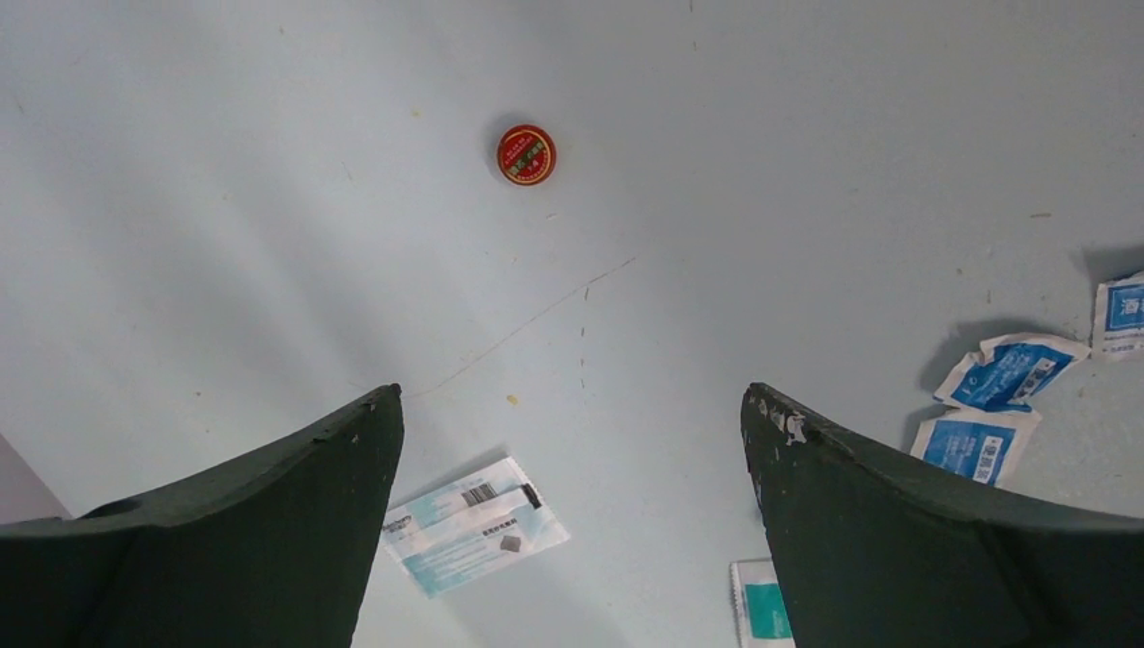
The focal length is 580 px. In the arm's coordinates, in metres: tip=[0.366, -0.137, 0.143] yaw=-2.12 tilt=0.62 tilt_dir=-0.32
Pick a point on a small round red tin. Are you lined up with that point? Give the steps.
Small round red tin: at (526, 153)
Spot straight below the gripper: (617, 292)
Gap right in the image: about -0.040 m
Gap up in the image: about 0.063 m
Image right, in the arm's axes = (cos(yaw), sin(yaw)) = (cos(-2.12), sin(-2.12)) = (-0.522, -0.853)
Image up, in the arm's axes = (-sin(yaw), cos(yaw)) = (0.853, -0.522)
Move = gap right * image right + gap up * image up = -0.040 * (-0.522, -0.853) + 0.063 * (0.853, -0.522) = (0.075, 0.001) m
Target = tip + move = (0.366, -0.137) + (0.075, 0.001) = (0.441, -0.136) m
Distance to move = sqrt(0.075^2 + 0.001^2) = 0.075 m
Lined up (within 0.02 m)? 0.075 >= 0.02, so no
